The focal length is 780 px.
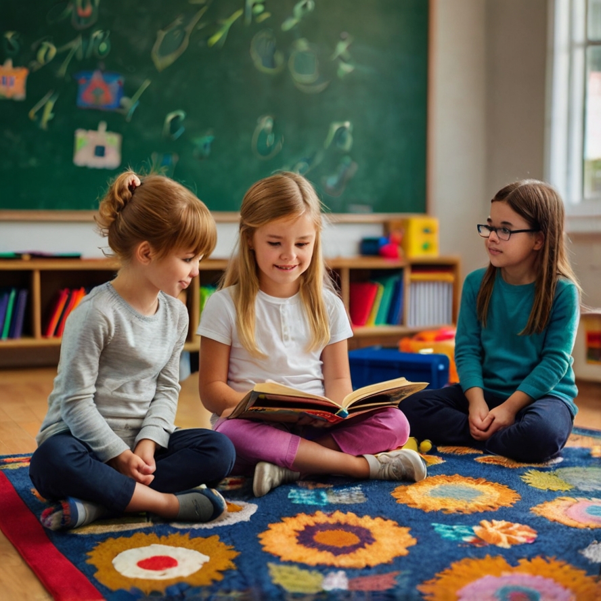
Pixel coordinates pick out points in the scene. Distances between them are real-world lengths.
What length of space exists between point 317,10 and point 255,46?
36 cm

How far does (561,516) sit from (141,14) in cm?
267

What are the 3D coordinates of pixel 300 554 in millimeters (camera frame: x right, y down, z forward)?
(0, 366, 1129)

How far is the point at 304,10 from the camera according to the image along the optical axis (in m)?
3.53

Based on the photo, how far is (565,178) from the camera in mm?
3342

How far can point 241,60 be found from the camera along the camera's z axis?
342 centimetres

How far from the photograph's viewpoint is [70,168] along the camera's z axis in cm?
314

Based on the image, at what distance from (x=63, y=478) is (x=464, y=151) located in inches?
121

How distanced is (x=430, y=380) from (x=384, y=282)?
4.11 ft

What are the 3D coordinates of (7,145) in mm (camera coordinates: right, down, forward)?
(-1130, -597, 3025)

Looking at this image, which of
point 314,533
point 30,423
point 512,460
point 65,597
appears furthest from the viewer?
point 30,423

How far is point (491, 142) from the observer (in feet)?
12.6

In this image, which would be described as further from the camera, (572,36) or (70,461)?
(572,36)

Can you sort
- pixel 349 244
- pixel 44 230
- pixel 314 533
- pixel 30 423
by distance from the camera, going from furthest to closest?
1. pixel 349 244
2. pixel 44 230
3. pixel 30 423
4. pixel 314 533

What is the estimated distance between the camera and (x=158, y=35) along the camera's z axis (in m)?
3.25

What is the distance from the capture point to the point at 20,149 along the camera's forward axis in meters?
3.05

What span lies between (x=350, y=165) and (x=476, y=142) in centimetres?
68

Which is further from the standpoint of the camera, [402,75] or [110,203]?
[402,75]

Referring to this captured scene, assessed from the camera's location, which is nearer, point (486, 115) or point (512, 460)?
point (512, 460)

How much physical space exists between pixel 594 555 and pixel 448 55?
3143 millimetres

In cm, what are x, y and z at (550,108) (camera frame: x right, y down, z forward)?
(108, -83, 338)

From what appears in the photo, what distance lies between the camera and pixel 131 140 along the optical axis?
3.23 meters

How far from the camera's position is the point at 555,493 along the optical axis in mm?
1459
